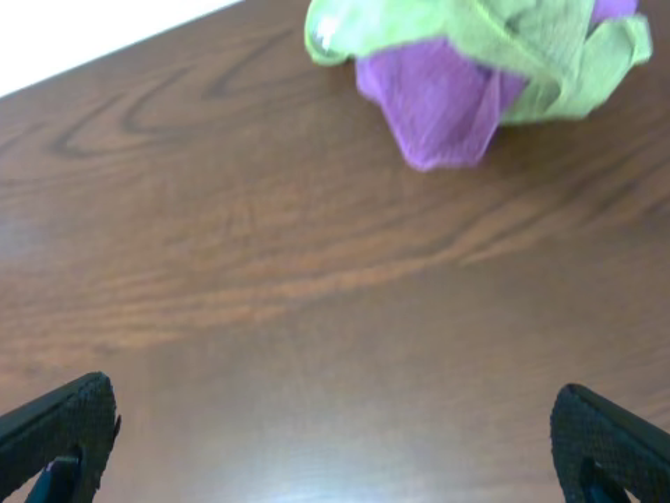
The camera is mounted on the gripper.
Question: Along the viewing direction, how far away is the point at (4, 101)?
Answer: 54.6 centimeters from the camera.

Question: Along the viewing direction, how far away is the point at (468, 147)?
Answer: 35.5 centimeters from the camera.

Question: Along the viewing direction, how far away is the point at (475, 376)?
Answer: 34.2 centimeters from the camera.

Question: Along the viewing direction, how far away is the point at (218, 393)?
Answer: 38.8 centimeters from the camera.

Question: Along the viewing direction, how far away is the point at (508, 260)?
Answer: 35.7 centimeters from the camera.

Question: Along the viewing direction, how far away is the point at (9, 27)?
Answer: 49.8 centimeters from the camera.

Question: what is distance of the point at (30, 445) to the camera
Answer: Its depth is about 6.9 centimeters.

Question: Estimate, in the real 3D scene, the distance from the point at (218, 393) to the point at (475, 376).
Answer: I get 21.3 centimeters.

